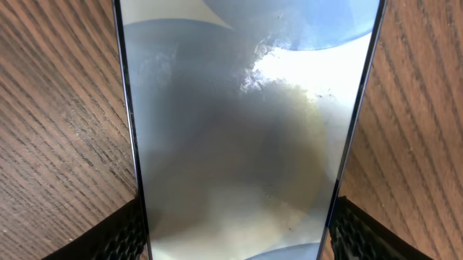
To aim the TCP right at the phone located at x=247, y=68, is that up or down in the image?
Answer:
up
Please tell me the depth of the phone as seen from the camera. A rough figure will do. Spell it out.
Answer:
eight centimetres
